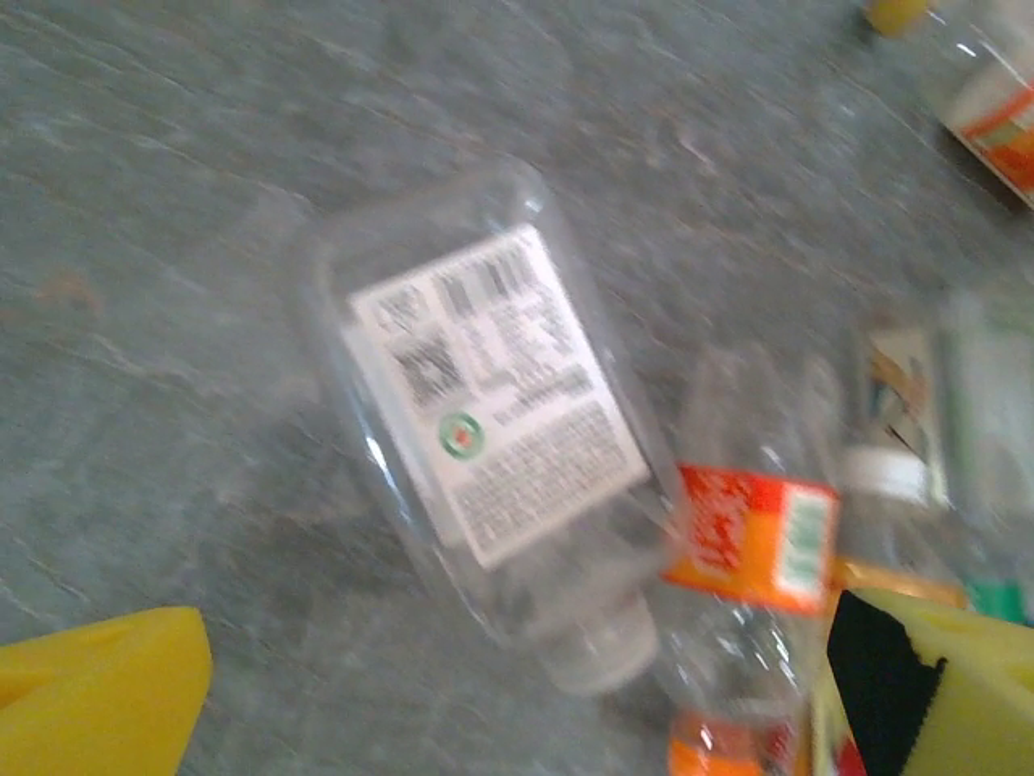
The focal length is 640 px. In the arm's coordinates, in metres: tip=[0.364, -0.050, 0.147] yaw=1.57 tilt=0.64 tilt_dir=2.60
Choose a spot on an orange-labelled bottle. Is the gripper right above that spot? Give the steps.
Orange-labelled bottle: at (753, 542)
Spot straight below the gripper: (381, 524)
Error right in the image ≈ 0.110 m
Error up in the image ≈ -0.005 m
Image right, in the arm's axes = (cos(yaw), sin(yaw)) = (cos(1.57), sin(1.57)) = (0.001, 1.000)
Image up, in the arm's axes = (-sin(yaw), cos(yaw)) = (-1.000, 0.001)
Move = error right * image right + error up * image up = 0.110 * (0.001, 1.000) + (-0.005) * (-1.000, 0.001) = (0.005, 0.110) m
New position = tip + move = (0.364, -0.050) + (0.005, 0.110) = (0.369, 0.060) m
Length of the move = sqrt(0.005^2 + 0.110^2) = 0.110 m
Lined up (within 0.02 m)? 0.110 >= 0.02, so no
